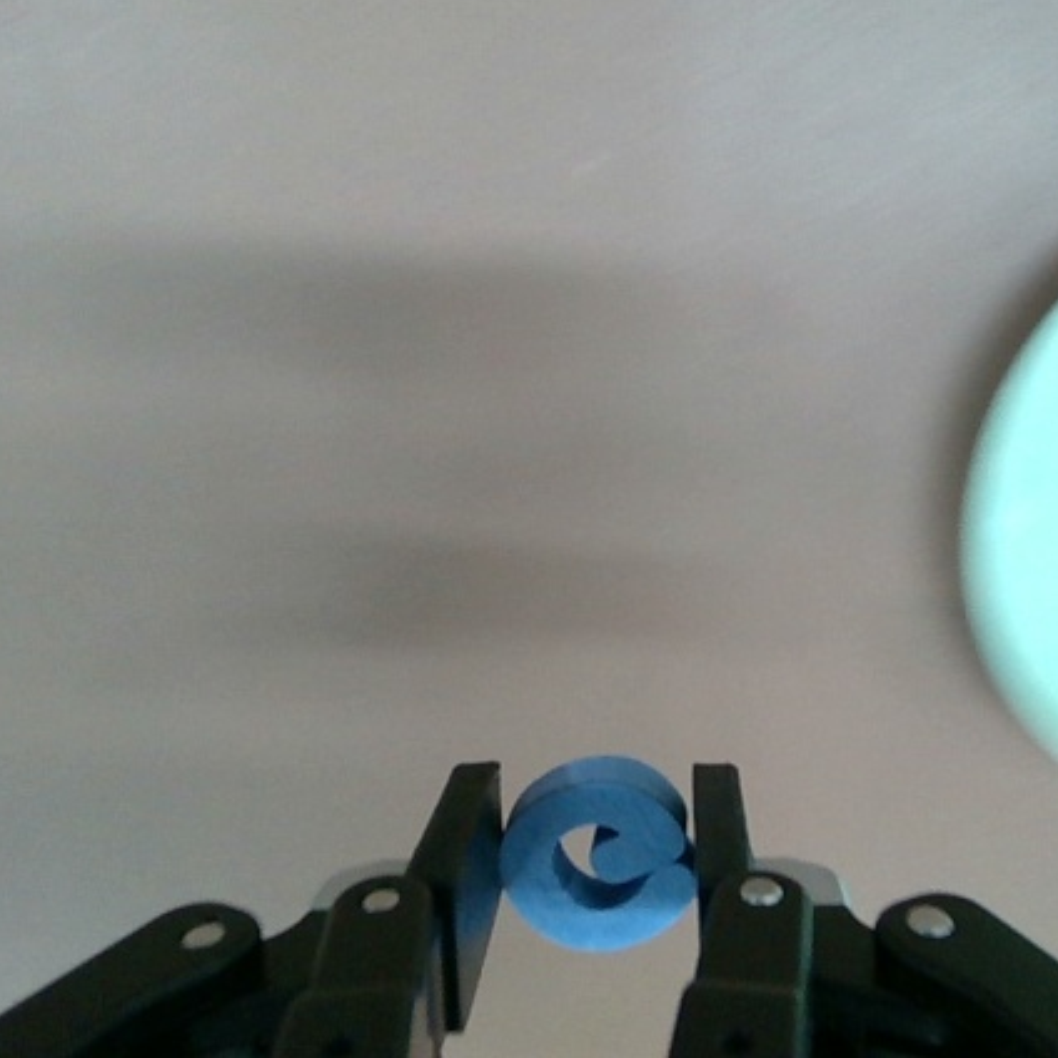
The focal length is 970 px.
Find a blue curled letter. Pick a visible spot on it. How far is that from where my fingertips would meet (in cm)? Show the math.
Where the fingertips would meet: pixel (593, 814), depth ≈ 16.4 cm
Blue curled letter: pixel (615, 907), depth ≈ 15.0 cm
Forward = object depth - fingertip depth = 15.0 - 16.4 = -1.4 cm
Right of the fingertips ≈ 0.4 cm
Down from the fingertips ≈ 0.9 cm
Total distance = sqrt(forward^2 + right^2 + down^2) = sqrt((-1.4)^2 + 0.4^2 + 0.9^2) = 1.7 cm
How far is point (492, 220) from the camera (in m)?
0.273
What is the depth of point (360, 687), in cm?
31.2
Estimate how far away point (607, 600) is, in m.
0.302
